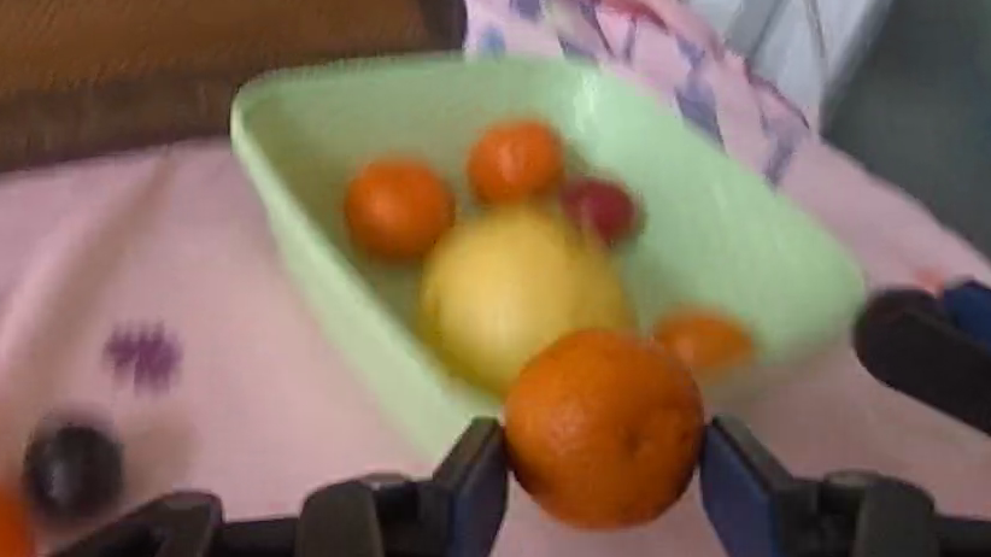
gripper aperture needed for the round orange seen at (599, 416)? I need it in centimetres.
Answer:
3 cm
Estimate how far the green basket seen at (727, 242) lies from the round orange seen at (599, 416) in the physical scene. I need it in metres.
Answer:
0.21 m
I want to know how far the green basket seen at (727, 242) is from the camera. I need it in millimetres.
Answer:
342 mm
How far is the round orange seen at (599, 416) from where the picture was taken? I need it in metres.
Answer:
0.14 m
